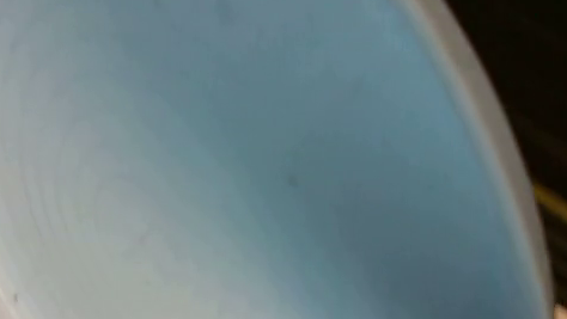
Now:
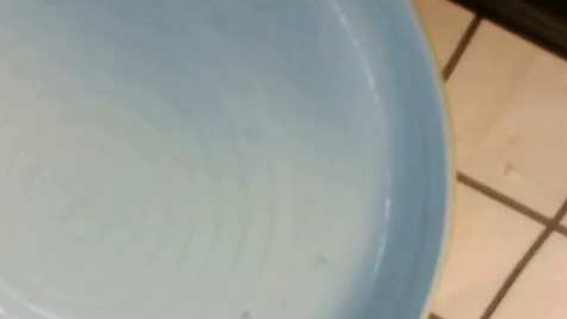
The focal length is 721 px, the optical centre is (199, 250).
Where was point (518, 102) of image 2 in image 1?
out of view
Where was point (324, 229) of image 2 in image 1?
out of view
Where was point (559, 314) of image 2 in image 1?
out of view
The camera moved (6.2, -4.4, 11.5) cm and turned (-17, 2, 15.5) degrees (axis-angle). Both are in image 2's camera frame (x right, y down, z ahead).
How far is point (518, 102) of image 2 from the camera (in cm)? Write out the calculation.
In image 1: out of view, so can't triangulate
Depth by eye: about 23.0 cm
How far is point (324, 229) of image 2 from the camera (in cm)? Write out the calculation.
In image 1: out of view, so can't triangulate
Depth by eye: about 23.2 cm
